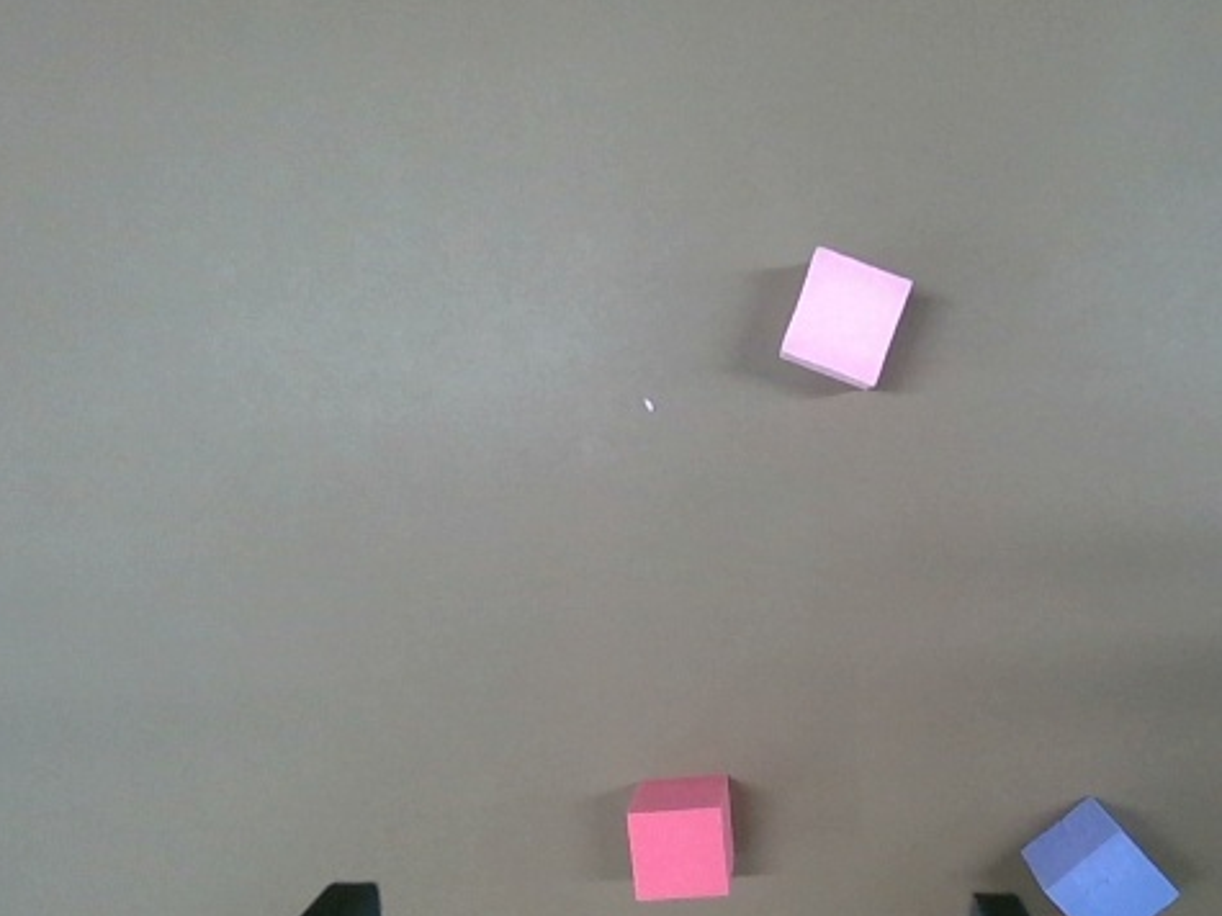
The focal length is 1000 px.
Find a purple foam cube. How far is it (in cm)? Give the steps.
Position in the image: (1086, 863)
Edges: (1060, 909), (1133, 844)
Span in pixels = √((1133 - 1060)² + (909 - 844)²) = 98 px
Physical span ≈ 6.1 cm
Depth = focal length · physical span / span in pixels = 1000 · 6.1 / 98 = 62.2 cm
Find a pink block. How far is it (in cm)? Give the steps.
Position in the image: (847, 312)
Edges: (825, 375), (865, 264)
Span in pixels = √((865 - 825)² + (375 - 264)²) = 118 px
Physical span ≈ 6.7 cm
Depth = focal length · physical span / span in pixels = 1000 · 6.7 / 118 = 56.8 cm
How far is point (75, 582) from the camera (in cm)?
67.8
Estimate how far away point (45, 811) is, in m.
0.704
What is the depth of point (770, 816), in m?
0.685
